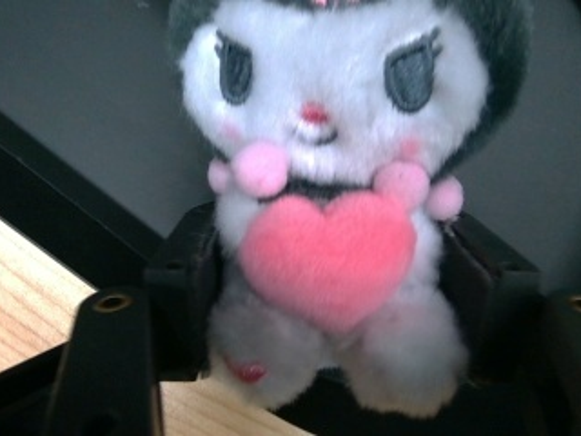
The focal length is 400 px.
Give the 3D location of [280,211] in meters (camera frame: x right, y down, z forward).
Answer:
(-0.002, -0.001, 0.063)

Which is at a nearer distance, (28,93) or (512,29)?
(512,29)

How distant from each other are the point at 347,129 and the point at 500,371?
5.0cm

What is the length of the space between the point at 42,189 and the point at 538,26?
0.15 metres

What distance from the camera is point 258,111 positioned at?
0.209ft

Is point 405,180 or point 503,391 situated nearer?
point 405,180

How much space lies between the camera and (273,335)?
0.06m

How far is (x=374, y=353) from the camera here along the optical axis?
0.06 m

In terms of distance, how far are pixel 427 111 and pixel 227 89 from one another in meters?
0.04

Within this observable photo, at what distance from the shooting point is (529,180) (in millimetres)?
121

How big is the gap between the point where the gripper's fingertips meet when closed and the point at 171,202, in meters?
0.04

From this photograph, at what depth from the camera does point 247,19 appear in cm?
6.7

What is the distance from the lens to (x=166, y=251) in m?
0.07

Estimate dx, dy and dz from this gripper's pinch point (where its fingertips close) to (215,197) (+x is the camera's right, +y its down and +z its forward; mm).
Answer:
(-31, -13, 4)

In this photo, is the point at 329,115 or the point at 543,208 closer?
the point at 329,115

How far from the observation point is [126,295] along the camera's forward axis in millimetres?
67

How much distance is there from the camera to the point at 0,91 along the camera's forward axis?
0.11m

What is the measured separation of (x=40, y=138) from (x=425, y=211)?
105 mm

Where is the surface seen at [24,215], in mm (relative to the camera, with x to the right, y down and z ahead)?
(-64, -1, 94)

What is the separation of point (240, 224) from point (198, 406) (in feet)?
0.27

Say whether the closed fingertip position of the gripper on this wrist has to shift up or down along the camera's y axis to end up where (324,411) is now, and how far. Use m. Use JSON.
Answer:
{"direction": "down", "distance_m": 0.046}

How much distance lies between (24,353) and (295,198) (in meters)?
0.11

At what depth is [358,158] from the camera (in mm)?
63

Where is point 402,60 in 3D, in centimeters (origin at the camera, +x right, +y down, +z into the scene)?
(1.9, -2.7, 6.7)

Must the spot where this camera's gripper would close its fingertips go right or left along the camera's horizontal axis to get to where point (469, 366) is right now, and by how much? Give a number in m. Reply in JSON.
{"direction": "right", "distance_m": 0.022}
